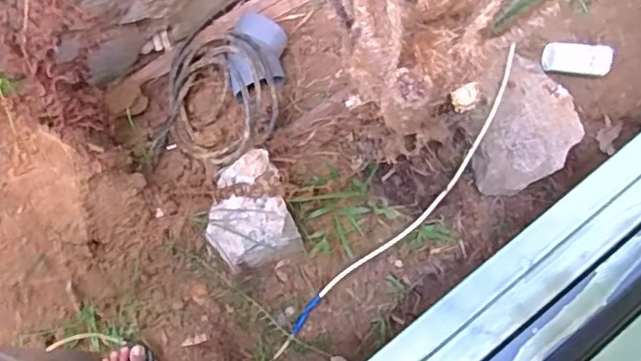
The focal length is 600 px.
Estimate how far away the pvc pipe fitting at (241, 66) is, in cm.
134.9
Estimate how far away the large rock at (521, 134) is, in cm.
129.9
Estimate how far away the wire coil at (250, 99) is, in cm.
131.0
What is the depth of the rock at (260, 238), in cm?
125.1
